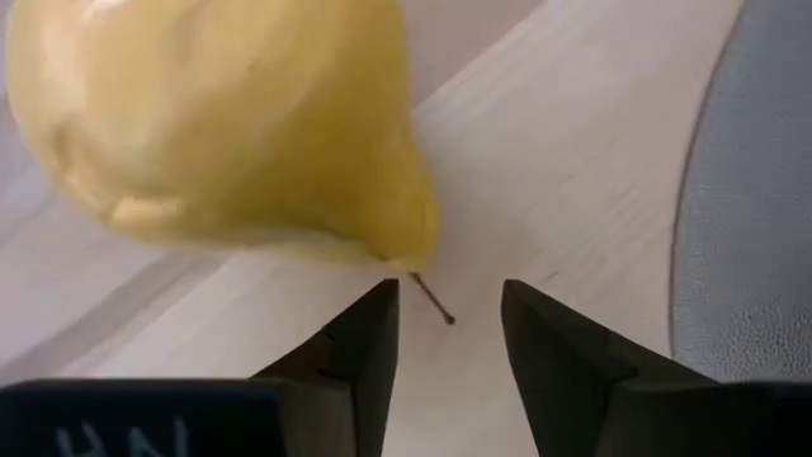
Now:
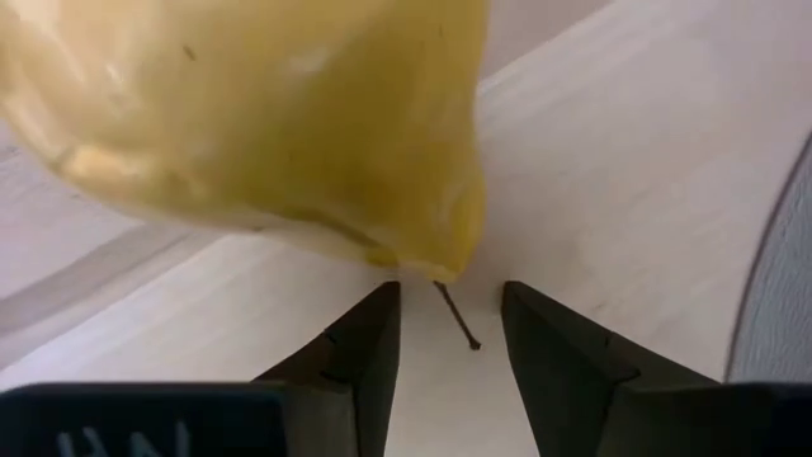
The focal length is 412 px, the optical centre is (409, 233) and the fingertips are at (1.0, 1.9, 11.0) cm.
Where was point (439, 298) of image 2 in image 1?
[415, 285]
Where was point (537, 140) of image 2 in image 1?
[477, 143]
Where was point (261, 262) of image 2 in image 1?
[263, 278]
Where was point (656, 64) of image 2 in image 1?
[565, 66]
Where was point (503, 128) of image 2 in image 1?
[447, 137]
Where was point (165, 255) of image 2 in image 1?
[180, 284]
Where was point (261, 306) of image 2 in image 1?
[265, 320]
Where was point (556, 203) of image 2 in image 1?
[501, 193]
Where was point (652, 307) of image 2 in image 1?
[596, 272]
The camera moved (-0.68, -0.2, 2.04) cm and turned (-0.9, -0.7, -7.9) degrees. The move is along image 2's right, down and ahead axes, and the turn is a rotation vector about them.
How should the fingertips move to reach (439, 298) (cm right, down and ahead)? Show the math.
Same point in image 1: (415, 285)
Lens distortion: small
With the camera's turn undone = (415, 285) rotated by (0.9, 0.7, 7.9) degrees = (413, 279)
Shift in x = 413 − 439 = -26 px
Pixels from centre = 413 − 409 = 4 px
Depth = (focal length × move right − pixels from centre × move ahead) / shift = (412 × (-0.68) − 4 × 2.04) / (-26) = (-280.16 − 8.16) / (-26) = -288.32 / (-26) = 11.1 cm
Right of the camera = (x − centre x) × depth / focal length = (439 − 409) × 11.1 / 412 = 0.8 cm
Down from the camera = (y − centre y) × depth / focal length = (298 − 233) × 11.1 / 412 = 1.8 cm
Offset = (right, down, depth) − fingertips = (0.8, 1.8, 11.1) − (1.0, 1.9, 11.0) = (-0.2, -0.1, 0.1) cm
Would the fingertips close on that exact spot? yes
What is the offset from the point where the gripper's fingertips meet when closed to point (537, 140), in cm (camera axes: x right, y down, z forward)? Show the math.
Same point in image 1: (477, 143)
Lens distortion: small
With the camera's turn undone = (477, 143) rotated by (0.9, 0.7, 7.9) degrees = (495, 147)
Shift in x = 495 − 537 = -42 px
Pixels from centre = 495 − 409 = 86 px
Depth = (focal length × move right − pixels from centre × move ahead) / shift = (412 × (-0.68) − 86 × 2.04) / (-42) = (-280.16 − 175.44) / (-42) = -455.6 / (-42) = 10.8 cm
Right of the camera = (x − centre x) × depth / focal length = (537 − 409) × 10.8 / 412 = 3.4 cm
Down from the camera = (y − centre y) × depth / focal length = (140 − 233) × 10.8 / 412 = -2.4 cm
Offset = (right, down, depth) − fingertips = (3.4, -2.4, 10.8) − (1.0, 1.9, 11.0) = (2.4, -4.3, -0.2) cm
Would the fingertips close on that exact spot? no
